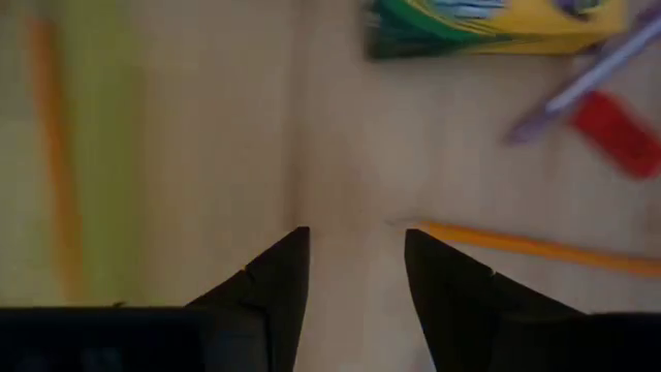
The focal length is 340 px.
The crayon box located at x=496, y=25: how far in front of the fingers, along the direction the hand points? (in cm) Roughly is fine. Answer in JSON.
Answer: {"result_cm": 6}
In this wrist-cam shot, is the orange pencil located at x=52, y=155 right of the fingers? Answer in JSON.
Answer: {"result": false}
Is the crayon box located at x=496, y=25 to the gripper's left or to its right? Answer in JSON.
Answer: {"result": "right"}
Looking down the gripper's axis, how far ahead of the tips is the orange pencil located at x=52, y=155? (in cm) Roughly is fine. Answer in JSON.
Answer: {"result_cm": 4}
